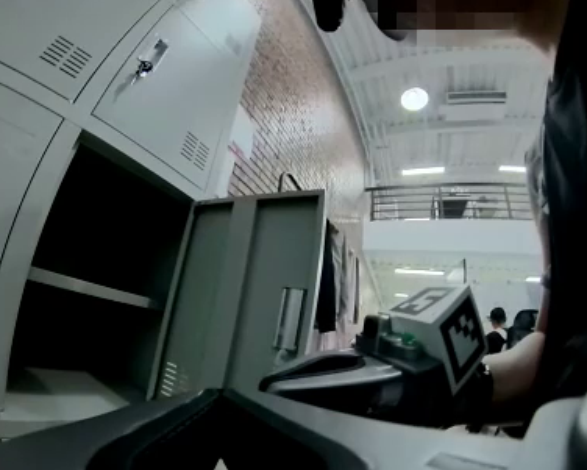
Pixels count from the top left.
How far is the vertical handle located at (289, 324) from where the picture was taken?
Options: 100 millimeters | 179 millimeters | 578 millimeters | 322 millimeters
322 millimeters
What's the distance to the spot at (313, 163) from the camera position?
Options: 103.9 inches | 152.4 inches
103.9 inches
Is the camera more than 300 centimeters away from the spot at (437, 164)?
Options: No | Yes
Yes
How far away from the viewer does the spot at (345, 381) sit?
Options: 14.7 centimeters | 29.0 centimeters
14.7 centimeters
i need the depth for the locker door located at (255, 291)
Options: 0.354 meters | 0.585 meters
0.354 meters
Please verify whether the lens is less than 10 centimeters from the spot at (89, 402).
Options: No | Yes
No
